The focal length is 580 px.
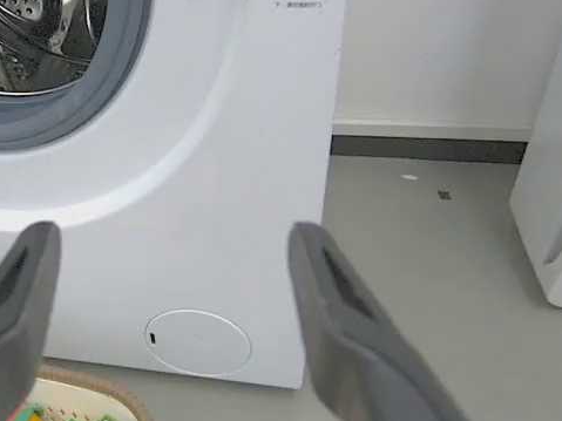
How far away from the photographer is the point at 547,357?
74.5cm

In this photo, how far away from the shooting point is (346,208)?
95.3 centimetres

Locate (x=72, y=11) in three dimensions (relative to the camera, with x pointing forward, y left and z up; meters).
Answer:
(0.791, 0.299, 0.291)

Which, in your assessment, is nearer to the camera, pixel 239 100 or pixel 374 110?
pixel 239 100

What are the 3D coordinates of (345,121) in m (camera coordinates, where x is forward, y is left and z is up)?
(1.015, -0.104, 0.152)

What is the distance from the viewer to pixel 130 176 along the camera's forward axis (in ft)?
1.615

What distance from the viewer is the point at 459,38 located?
919 mm

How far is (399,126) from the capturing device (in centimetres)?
101.7

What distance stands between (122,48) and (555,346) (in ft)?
2.044

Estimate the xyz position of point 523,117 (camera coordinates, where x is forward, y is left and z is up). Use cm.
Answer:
(99.8, -37.5, 14.8)

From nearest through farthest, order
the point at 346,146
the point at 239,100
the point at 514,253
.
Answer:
the point at 239,100
the point at 514,253
the point at 346,146

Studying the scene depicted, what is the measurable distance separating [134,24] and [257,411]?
446 mm

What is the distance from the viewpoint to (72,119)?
0.463m

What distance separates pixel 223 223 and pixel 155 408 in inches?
10.62

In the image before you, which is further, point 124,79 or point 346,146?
point 346,146

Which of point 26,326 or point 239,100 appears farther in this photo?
point 239,100

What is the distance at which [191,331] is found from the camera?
594mm

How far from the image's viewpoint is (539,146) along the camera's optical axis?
816mm

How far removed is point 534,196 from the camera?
831 mm

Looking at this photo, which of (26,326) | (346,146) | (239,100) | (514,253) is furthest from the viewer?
(346,146)

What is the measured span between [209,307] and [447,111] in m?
0.600

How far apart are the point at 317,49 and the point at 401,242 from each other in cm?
54.1

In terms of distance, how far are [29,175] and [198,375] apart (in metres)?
0.296
